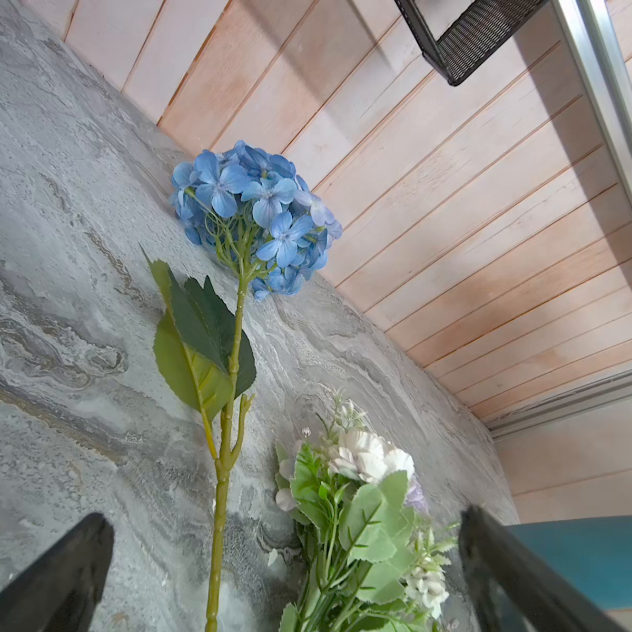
Please give the horizontal and the vertical move that line up the jaws with the blue hydrangea @ x=248, y=209. Measure in centimeters. Positive means right and up. [-2.4, 3.7]
Checking: how far is the blue hydrangea @ x=248, y=209 from my camera right now in centimeters? 29.2
